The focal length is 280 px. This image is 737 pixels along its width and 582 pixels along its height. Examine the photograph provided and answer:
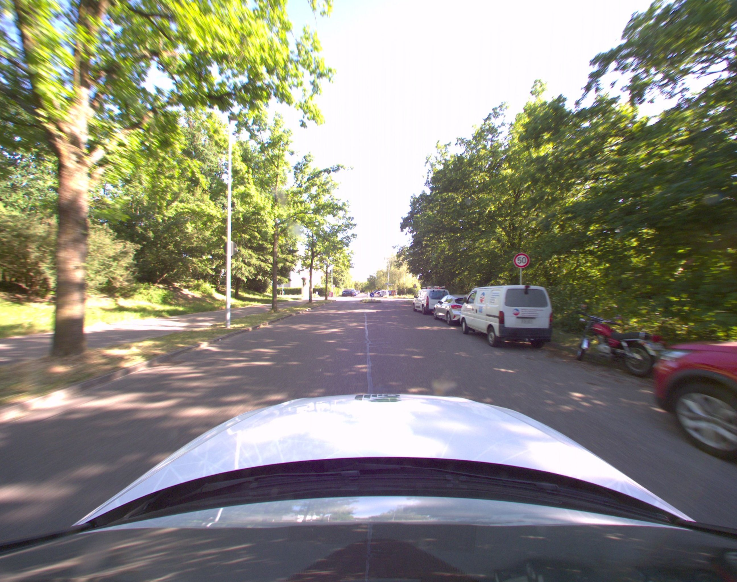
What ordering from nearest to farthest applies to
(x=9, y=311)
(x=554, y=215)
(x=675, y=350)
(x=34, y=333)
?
(x=675, y=350), (x=554, y=215), (x=34, y=333), (x=9, y=311)

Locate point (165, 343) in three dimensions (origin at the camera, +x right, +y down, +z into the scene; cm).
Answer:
(-585, 150, 774)

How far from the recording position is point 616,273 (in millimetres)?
7333

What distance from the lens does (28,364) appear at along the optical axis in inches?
203

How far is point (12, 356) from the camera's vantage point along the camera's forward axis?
6.20 meters

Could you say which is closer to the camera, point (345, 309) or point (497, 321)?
point (497, 321)

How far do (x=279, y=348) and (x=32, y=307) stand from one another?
12.1 metres

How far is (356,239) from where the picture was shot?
32.2 metres

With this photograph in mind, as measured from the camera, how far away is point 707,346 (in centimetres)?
284

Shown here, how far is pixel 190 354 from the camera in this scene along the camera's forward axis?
701 cm

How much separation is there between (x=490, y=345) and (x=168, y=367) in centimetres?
808

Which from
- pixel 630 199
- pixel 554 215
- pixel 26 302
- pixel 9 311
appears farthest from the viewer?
pixel 26 302

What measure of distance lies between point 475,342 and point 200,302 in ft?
64.2

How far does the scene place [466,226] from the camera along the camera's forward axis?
14.8 metres

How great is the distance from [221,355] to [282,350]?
57.3 inches

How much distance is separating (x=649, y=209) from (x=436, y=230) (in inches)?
422

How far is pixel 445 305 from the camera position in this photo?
13.6 m

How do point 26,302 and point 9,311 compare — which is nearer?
point 9,311

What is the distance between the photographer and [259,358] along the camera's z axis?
6.55 meters

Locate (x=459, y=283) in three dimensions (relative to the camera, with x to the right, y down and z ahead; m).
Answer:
(6.96, -0.48, 22.47)

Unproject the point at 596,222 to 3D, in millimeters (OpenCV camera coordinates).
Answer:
(6081, -1807, 7508)

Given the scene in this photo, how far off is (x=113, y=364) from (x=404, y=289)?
6580 cm
